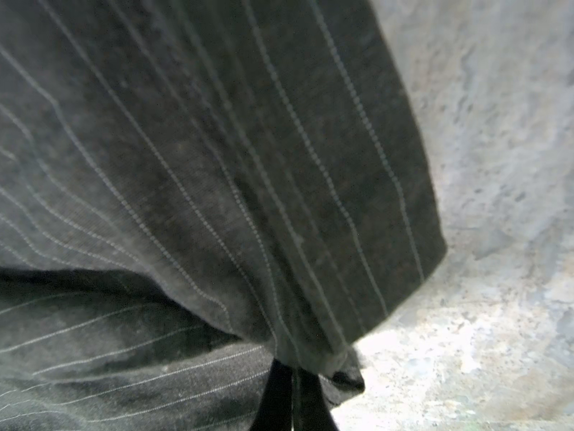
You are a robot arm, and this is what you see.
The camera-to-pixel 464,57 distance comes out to 47 millimetres.
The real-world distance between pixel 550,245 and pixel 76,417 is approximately 197 millimetres.
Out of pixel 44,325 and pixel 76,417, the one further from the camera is pixel 76,417.
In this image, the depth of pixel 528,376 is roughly 89 millimetres.
